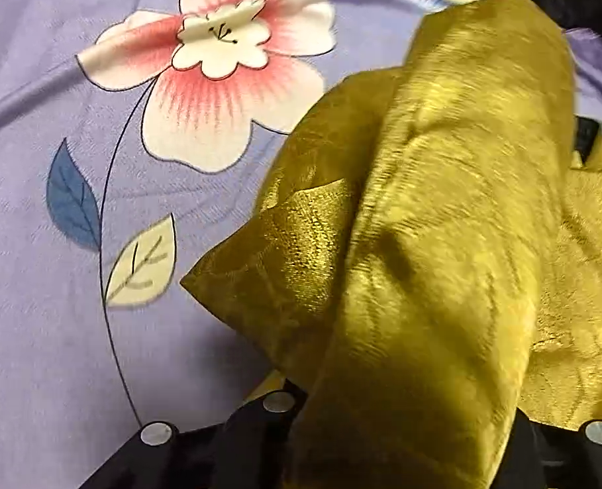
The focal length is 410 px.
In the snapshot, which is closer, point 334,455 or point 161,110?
point 334,455

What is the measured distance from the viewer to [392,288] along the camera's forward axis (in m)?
0.070

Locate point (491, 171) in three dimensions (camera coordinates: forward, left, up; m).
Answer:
(0.074, -0.038, 0.015)

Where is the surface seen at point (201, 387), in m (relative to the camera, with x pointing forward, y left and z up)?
(0.181, 0.049, -0.067)

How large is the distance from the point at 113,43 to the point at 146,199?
0.315 ft

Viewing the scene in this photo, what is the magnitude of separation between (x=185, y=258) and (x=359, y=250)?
0.443 feet

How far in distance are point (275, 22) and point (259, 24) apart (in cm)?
1.2

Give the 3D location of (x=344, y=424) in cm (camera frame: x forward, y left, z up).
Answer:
(6.8, -0.7, -3.2)

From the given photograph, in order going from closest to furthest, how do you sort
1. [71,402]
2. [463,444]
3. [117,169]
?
1. [463,444]
2. [71,402]
3. [117,169]

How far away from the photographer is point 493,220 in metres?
0.072

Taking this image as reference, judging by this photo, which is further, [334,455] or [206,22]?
[206,22]

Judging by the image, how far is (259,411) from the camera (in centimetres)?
8.5

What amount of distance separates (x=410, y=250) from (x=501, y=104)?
42mm

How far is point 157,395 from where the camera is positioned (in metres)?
0.174

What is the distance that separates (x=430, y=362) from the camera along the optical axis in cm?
6.5

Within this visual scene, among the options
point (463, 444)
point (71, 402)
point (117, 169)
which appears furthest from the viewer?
point (117, 169)

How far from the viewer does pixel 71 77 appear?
187mm

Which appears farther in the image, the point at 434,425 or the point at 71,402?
the point at 71,402

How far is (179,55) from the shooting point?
21.1cm

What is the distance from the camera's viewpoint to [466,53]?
85mm

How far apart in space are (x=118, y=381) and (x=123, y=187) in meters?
0.092

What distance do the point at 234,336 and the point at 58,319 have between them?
88mm

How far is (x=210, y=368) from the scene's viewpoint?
0.606ft
